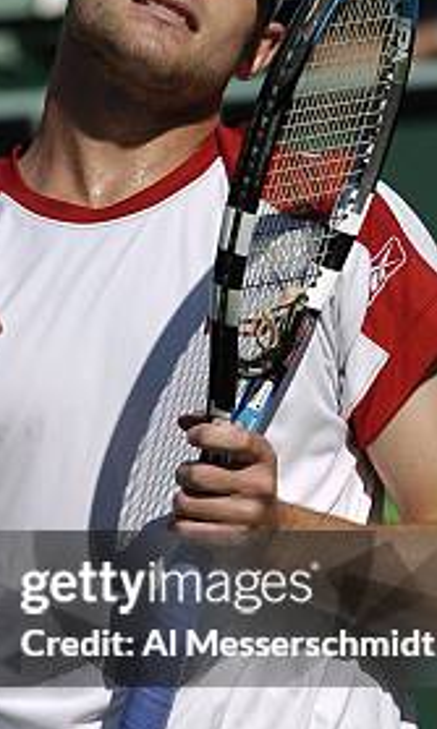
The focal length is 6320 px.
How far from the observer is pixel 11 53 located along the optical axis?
14650 mm

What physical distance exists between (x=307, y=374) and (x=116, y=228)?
0.34m

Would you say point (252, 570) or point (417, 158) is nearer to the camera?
point (252, 570)

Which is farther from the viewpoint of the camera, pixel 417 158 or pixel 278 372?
pixel 417 158

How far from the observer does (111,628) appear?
21.9 feet

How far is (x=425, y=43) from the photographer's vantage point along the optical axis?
1161 cm

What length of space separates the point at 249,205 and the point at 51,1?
7532 mm

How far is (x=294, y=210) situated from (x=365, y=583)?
45 cm

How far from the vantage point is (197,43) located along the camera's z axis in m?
6.82

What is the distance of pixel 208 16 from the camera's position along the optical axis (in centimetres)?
684

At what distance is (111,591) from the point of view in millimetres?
6668

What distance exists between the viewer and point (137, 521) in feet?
21.9

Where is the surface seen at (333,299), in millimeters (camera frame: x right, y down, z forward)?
(121, -69, 6653)

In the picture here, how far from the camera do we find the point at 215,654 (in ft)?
21.6

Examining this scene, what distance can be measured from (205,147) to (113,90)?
0.16 metres

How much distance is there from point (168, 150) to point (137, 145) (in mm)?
38

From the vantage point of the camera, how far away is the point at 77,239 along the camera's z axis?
6881 mm

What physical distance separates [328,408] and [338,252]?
6.9 inches

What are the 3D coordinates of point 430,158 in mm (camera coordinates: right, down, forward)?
(324, -316, 9666)

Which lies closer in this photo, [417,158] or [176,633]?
[176,633]

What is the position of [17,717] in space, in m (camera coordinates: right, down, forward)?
(-0.21, 0.37, 6.60)
